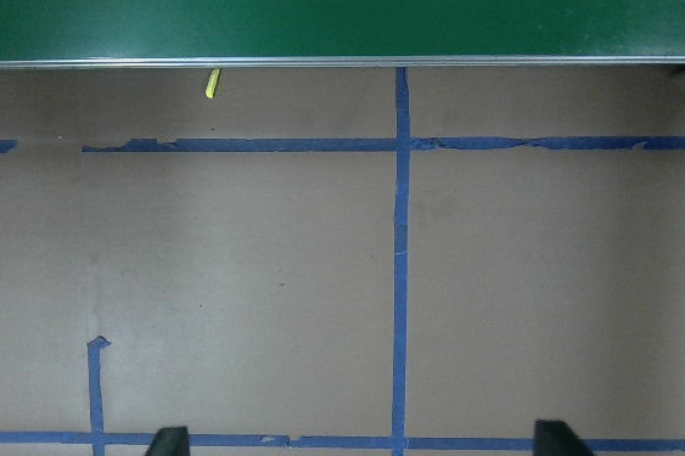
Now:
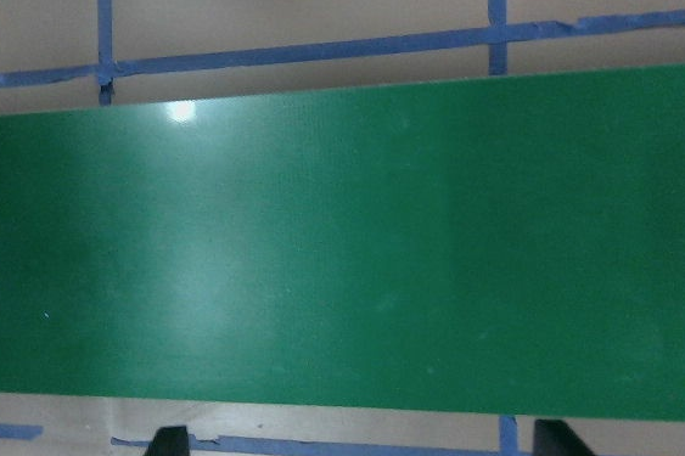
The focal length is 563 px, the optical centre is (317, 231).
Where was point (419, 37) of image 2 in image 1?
out of view
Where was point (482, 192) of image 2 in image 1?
out of view
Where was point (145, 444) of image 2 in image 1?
[112, 150]
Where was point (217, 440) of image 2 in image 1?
[176, 143]
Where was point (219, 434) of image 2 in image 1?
[177, 138]
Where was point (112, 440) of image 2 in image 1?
[83, 148]
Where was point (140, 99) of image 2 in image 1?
out of view
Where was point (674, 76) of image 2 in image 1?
out of view
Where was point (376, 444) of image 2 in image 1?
[304, 137]
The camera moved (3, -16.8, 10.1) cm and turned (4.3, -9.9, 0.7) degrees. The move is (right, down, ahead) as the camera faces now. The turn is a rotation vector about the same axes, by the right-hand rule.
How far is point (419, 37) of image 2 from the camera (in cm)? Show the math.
In image 1: out of view, so can't triangulate
Depth ≈ 32.3 cm
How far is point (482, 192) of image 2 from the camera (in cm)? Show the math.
In image 1: out of view, so can't triangulate
Depth ≈ 25.3 cm
